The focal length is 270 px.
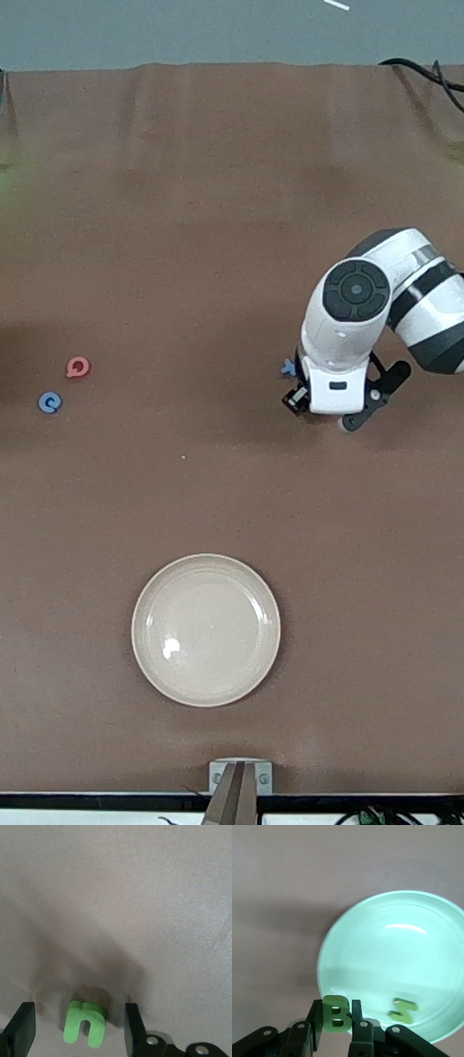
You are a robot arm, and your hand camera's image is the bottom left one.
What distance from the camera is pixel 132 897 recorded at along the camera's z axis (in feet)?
0.465

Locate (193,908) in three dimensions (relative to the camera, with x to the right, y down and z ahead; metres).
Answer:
(0.042, -0.018, 0.145)

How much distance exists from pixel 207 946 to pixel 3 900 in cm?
11.5

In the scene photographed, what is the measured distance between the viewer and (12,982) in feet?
0.501

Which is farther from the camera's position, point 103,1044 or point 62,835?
point 103,1044

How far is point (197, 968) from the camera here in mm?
155

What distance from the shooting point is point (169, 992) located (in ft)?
0.521

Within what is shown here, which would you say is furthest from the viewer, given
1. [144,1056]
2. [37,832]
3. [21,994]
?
[21,994]

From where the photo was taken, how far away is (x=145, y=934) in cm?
14.8

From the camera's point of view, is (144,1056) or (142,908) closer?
(144,1056)

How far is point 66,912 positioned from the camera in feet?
0.467

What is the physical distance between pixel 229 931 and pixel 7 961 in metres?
0.125

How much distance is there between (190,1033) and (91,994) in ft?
0.212

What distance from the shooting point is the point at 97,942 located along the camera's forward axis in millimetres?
148

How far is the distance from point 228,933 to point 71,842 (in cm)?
9.8

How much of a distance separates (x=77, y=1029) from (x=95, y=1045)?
1.4 cm

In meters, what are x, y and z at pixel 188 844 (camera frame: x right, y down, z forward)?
(0.037, -0.049, 0.136)

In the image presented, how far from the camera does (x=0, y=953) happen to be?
14.7 cm

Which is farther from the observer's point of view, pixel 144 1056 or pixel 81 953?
pixel 81 953

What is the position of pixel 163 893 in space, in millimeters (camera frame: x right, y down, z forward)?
(25, -25, 142)

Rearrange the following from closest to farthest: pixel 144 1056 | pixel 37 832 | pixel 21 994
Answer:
pixel 144 1056, pixel 37 832, pixel 21 994

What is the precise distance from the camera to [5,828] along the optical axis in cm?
12.9
